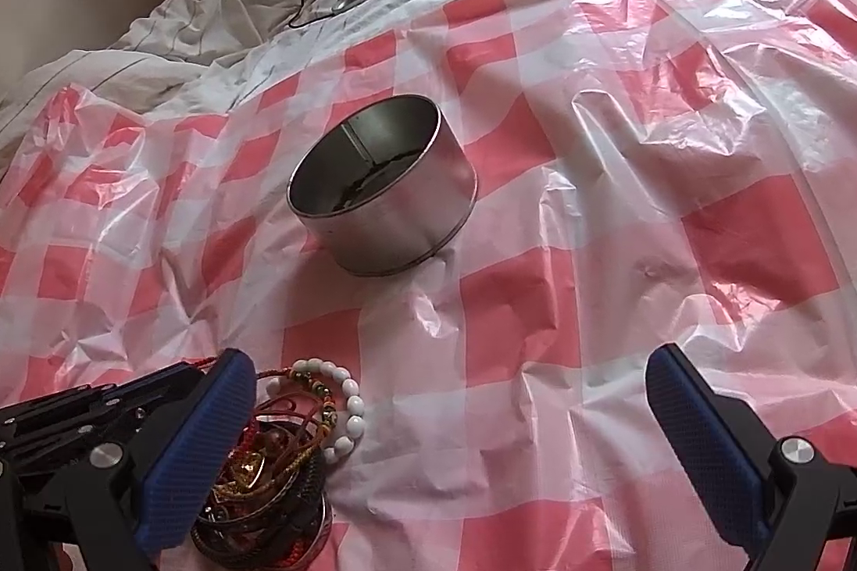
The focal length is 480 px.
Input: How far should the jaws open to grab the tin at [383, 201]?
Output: 8.9 cm.
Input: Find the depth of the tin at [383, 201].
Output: 22.4 cm.
